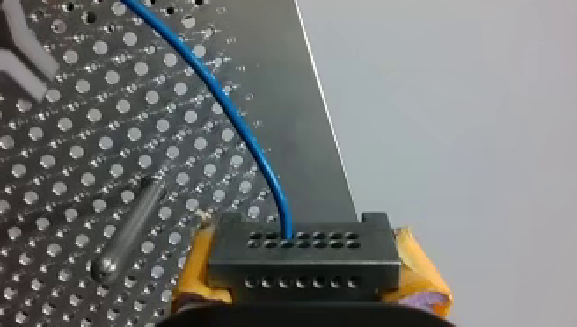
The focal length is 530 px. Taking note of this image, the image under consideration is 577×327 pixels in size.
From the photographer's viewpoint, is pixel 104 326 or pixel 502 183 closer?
pixel 104 326

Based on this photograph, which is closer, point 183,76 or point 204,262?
point 204,262

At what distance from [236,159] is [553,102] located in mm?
265

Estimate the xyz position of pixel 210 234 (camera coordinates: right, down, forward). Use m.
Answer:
(-0.019, 0.017, 0.126)

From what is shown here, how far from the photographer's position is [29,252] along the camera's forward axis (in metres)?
0.37

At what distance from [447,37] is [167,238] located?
0.27m

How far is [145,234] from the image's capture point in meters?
0.38

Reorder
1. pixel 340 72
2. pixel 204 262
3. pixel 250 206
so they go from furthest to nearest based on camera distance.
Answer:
pixel 340 72
pixel 250 206
pixel 204 262

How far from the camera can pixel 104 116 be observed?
0.36 m

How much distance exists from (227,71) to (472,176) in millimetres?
218

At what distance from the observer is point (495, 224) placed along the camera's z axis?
1.454 ft

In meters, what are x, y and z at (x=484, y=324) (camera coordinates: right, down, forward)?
(0.172, 0.141, 0.462)

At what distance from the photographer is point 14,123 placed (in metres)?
0.36

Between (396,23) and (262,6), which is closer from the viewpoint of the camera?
(262,6)

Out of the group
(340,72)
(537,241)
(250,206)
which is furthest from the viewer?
(537,241)

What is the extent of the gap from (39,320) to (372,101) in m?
0.30

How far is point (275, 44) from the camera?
0.36 m

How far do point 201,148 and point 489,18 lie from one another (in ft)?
0.82

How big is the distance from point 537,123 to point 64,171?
0.37 meters

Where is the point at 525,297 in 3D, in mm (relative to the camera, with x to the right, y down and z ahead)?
(206, 117, 458)

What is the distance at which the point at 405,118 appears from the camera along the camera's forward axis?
0.42 meters

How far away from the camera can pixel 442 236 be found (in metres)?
0.44

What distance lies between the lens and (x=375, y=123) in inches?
16.56
